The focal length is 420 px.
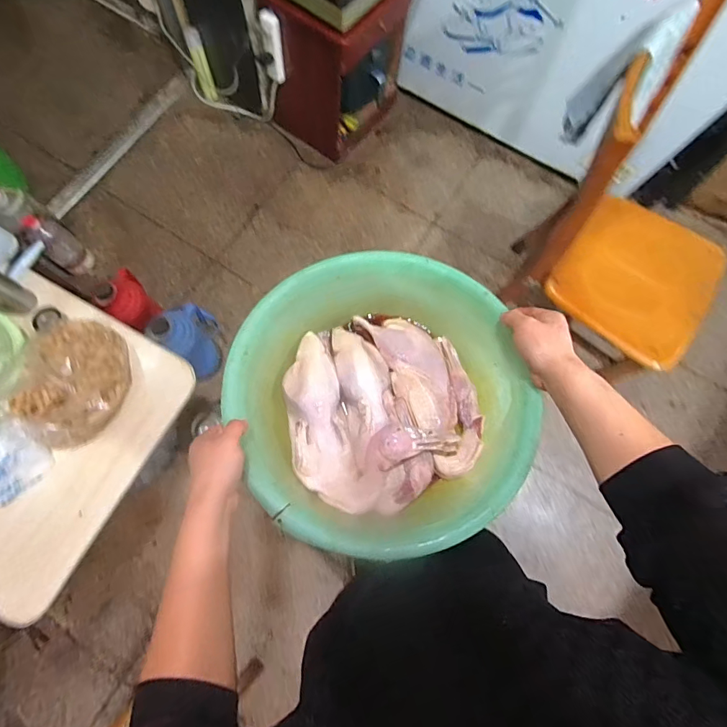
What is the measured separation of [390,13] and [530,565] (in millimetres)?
1809

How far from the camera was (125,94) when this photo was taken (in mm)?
1751

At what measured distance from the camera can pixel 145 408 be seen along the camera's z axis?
91.5cm

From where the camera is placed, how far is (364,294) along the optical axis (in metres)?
0.690

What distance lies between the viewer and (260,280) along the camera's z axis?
1.565 m

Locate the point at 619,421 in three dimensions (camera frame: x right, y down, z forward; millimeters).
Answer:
(258, 57, 448)

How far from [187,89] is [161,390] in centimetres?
150.5

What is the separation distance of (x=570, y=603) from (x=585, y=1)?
1.786 m

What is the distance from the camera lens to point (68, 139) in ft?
5.616

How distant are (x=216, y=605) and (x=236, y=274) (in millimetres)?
1325

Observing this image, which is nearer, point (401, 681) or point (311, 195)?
point (401, 681)

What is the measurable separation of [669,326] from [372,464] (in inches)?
40.50

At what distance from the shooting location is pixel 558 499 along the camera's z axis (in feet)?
4.779

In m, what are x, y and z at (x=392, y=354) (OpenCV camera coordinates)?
(0.043, -0.015, 0.669)

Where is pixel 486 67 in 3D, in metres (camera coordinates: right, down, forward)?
(0.441, -1.078, 1.510)

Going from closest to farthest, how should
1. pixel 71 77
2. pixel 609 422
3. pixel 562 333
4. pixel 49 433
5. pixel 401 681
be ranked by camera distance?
pixel 401 681
pixel 609 422
pixel 562 333
pixel 49 433
pixel 71 77

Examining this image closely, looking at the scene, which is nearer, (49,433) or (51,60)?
(49,433)

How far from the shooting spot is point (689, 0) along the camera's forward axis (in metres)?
0.749

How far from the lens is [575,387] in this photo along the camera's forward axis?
0.477 m

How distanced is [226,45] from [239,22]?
0.145 meters

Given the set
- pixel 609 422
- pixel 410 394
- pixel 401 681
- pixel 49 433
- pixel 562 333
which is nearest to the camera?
pixel 401 681

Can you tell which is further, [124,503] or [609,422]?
[124,503]

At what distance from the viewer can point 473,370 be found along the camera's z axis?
67.5cm
